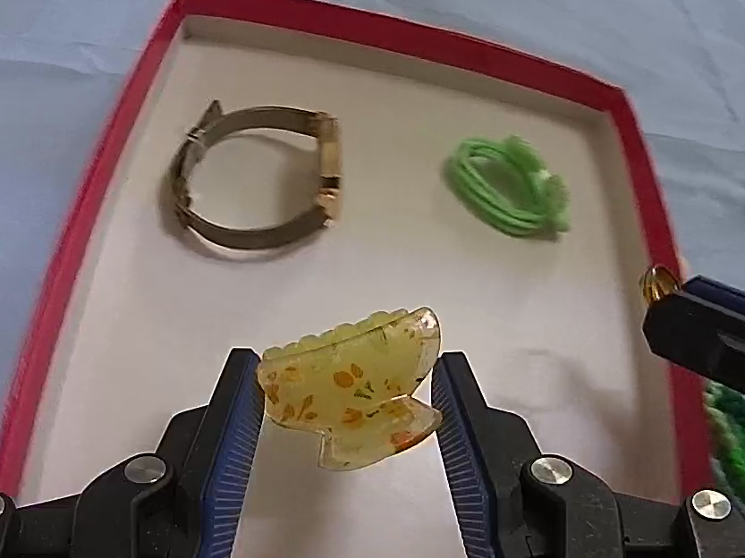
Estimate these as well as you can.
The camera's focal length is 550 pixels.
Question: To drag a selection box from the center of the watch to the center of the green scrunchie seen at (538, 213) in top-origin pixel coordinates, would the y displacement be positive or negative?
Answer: positive

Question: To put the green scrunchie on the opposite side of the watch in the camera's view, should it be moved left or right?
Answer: left

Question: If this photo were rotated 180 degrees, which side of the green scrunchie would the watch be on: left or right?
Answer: right

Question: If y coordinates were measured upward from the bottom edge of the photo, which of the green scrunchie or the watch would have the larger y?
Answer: the watch

